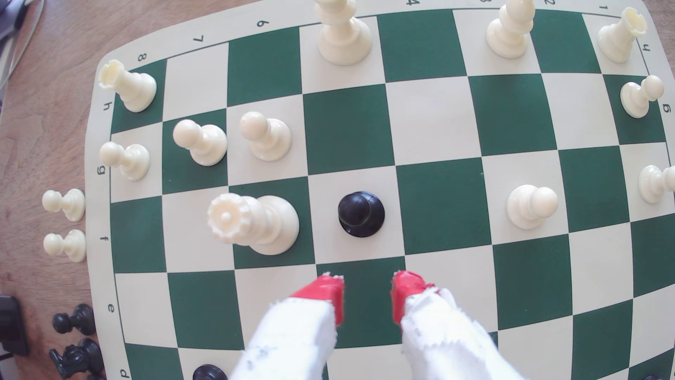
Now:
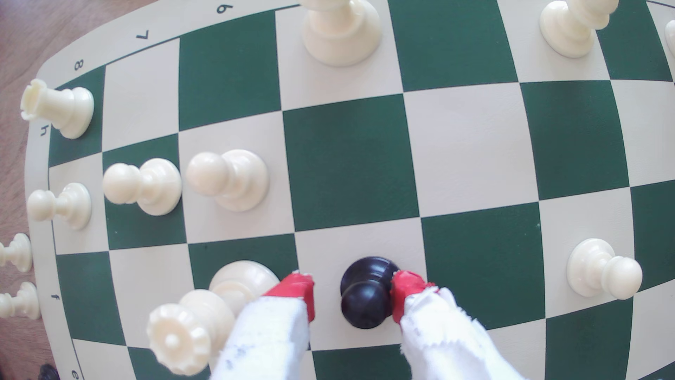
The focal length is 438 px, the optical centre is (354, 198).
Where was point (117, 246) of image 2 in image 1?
[170, 191]
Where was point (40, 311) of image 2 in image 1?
[86, 254]
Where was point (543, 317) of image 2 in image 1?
[490, 243]
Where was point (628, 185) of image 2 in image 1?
[556, 148]
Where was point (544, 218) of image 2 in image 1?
[486, 169]
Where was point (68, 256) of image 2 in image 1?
[122, 203]
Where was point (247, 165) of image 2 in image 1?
[278, 128]
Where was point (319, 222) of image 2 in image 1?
[325, 168]
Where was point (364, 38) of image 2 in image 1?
[360, 46]
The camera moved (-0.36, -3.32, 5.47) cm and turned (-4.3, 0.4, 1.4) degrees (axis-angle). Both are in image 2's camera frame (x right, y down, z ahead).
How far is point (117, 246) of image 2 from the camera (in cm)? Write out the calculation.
In image 1: (170, 191)
Lens distortion: too large to triangulate
Depth ≈ 13.5 cm
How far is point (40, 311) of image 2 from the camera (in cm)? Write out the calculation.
In image 1: (86, 254)
Lens distortion: too large to triangulate
Depth ≈ 13.9 cm
